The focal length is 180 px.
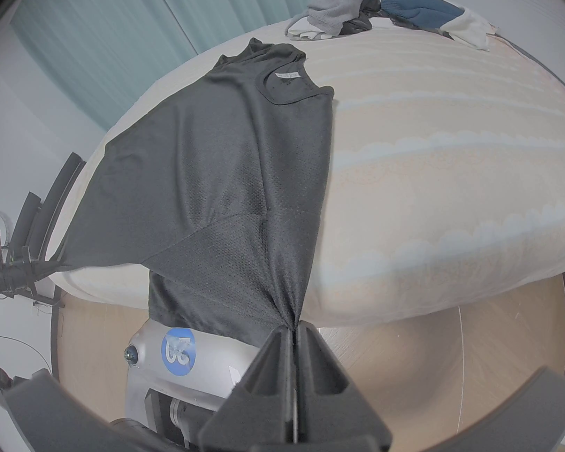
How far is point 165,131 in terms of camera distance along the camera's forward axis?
0.237 meters

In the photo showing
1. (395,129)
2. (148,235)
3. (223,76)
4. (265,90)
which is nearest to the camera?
(395,129)

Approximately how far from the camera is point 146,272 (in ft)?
0.486

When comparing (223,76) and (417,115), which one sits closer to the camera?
(417,115)

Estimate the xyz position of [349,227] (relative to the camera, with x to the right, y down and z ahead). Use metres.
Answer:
(0.039, 0.001, 0.103)

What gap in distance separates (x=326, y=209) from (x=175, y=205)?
0.137 meters

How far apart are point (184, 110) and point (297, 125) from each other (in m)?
0.221

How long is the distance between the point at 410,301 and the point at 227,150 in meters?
0.198

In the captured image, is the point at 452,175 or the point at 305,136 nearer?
the point at 452,175

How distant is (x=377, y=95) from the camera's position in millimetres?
148

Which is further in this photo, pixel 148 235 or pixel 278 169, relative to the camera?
pixel 148 235

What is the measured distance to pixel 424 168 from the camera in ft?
0.329

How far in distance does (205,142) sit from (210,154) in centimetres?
2.7

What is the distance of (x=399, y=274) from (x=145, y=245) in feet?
0.699

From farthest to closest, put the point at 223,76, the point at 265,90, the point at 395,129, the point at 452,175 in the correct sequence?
the point at 223,76 > the point at 265,90 > the point at 395,129 > the point at 452,175

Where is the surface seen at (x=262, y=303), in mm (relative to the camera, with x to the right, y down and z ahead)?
(-12, 46, 102)

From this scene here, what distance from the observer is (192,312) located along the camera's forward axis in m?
0.136

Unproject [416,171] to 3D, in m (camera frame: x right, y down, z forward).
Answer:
(0.090, -0.038, 0.102)

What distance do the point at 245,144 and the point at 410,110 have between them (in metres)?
0.158

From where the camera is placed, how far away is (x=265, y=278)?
0.346 feet

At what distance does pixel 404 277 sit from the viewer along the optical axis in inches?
3.62

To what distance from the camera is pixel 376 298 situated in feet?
0.336

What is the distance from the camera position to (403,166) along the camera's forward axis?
0.348 feet
